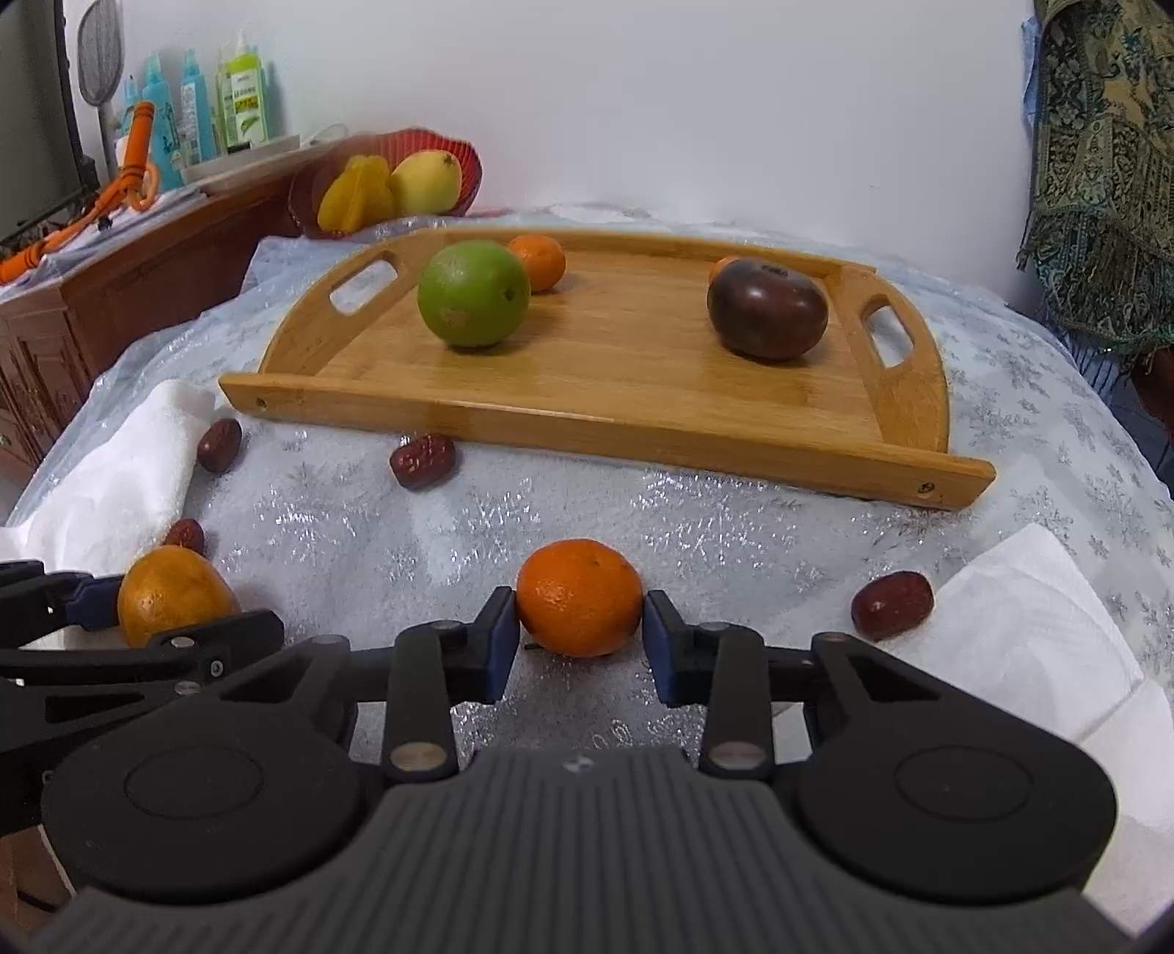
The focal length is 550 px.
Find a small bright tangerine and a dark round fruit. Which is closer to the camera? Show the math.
Small bright tangerine: at (580, 597), depth ~ 13.3 cm
Dark round fruit: at (768, 312), depth ~ 25.2 cm
Depths: 13.3 < 25.2
Closer: small bright tangerine
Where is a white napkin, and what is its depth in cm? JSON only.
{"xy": [1017, 630], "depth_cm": 14.8}
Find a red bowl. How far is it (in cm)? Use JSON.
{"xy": [312, 180], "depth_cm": 50.5}
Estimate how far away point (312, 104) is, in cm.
65.7
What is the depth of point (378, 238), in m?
0.450
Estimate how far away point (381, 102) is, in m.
0.643
